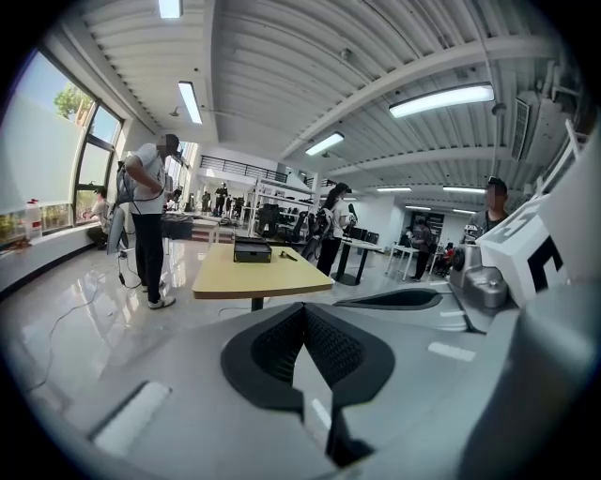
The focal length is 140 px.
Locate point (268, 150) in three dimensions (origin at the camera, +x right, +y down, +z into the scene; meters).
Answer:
(-7.131, -16.837, 23.789)

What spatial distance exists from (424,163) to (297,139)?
21.848 metres

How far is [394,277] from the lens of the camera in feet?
69.619

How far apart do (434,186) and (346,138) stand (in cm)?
2281.6

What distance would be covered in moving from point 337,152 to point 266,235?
63.185ft

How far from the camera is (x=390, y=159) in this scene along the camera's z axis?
20.211 metres

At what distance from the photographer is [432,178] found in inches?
852.41

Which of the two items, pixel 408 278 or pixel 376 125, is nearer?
pixel 376 125

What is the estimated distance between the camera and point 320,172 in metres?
31.542

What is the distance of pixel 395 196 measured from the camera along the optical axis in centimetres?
3286.7

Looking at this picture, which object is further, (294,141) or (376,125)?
(294,141)

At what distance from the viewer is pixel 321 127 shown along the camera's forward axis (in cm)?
1535.5

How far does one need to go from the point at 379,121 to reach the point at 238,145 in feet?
74.890

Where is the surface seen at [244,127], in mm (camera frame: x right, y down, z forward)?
(-9239, -16857, 17177)

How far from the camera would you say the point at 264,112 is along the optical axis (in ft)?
46.188

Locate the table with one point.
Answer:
[263,280]

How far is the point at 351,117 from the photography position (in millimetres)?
13775

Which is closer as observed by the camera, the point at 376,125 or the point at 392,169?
the point at 376,125
